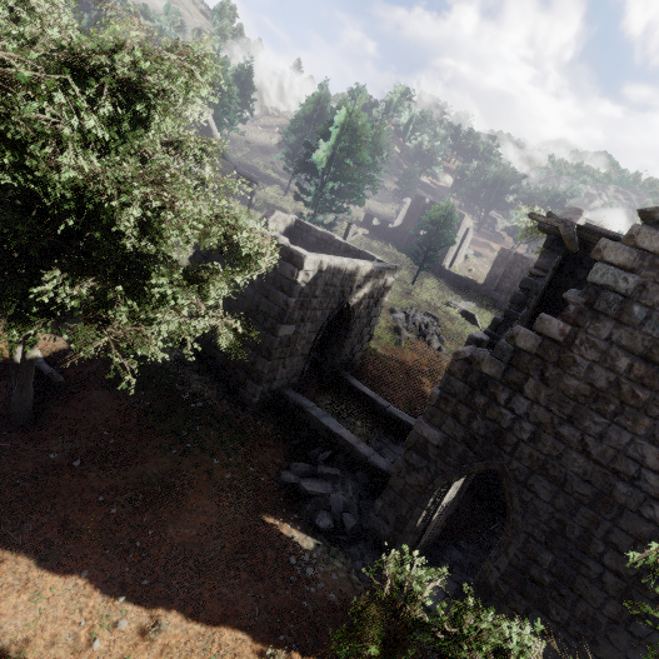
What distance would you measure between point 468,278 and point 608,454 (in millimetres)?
40354

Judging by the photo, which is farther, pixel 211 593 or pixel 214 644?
pixel 211 593

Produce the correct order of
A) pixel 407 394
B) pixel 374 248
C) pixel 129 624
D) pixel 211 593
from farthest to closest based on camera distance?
pixel 374 248, pixel 407 394, pixel 211 593, pixel 129 624

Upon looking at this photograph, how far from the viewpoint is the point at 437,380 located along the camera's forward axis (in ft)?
66.3

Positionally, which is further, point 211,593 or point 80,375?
point 80,375

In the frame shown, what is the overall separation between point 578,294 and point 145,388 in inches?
425

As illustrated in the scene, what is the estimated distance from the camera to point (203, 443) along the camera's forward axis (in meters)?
10.6

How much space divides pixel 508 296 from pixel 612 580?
36.4 m

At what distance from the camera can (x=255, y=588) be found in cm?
799

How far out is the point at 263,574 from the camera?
8.27 m

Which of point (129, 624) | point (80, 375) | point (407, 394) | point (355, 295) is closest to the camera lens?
point (129, 624)

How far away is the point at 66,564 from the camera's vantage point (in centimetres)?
720

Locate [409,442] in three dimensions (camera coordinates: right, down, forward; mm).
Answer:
(1905, 2650, 9406)

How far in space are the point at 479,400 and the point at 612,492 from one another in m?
2.77

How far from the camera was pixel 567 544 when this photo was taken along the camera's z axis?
762cm

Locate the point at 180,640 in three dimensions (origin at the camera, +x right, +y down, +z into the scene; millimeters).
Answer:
(-2452, 5157, 6878)

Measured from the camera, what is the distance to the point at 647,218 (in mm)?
6508

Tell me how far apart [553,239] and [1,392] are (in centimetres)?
1438

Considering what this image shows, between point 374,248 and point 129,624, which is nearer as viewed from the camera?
point 129,624

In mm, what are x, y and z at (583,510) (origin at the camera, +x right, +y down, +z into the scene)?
(4845, 3449, 7408)

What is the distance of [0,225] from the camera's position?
633cm

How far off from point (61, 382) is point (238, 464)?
185 inches

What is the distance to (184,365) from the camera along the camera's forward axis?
1305cm
